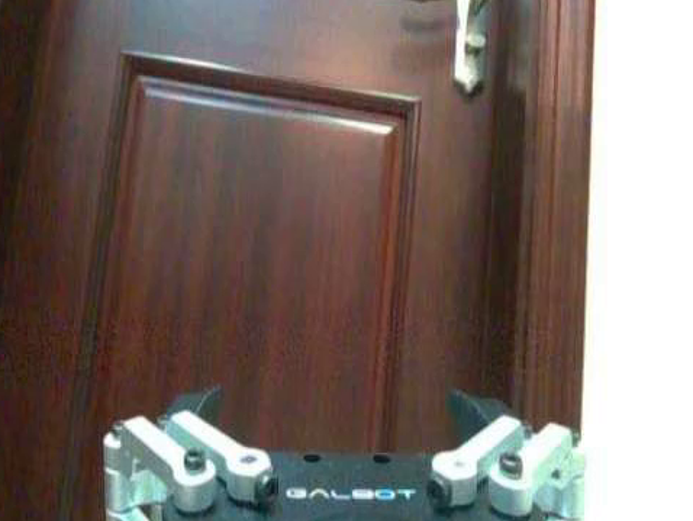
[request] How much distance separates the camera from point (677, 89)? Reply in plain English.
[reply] Point (677, 89) appears at a camera distance of 63.3 centimeters.
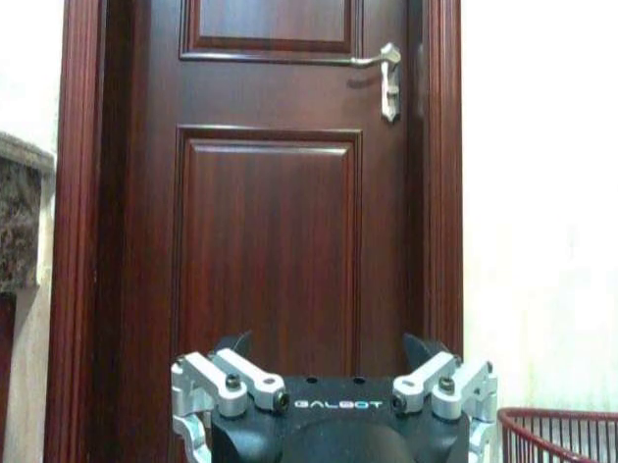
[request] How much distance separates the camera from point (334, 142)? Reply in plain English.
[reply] Point (334, 142) appears at a camera distance of 76.6 centimeters.
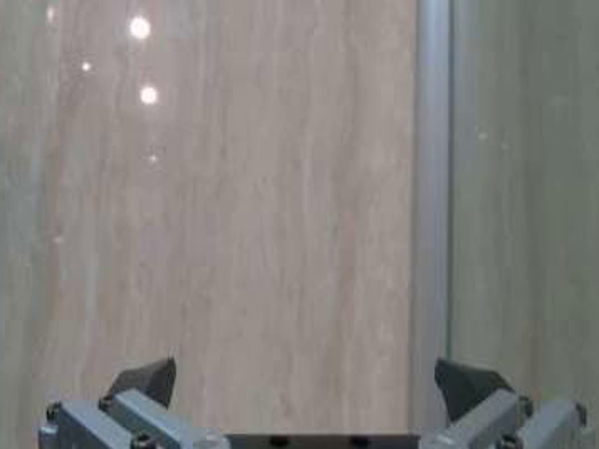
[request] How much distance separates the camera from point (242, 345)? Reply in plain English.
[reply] Point (242, 345) appears at a camera distance of 60.4 centimeters.
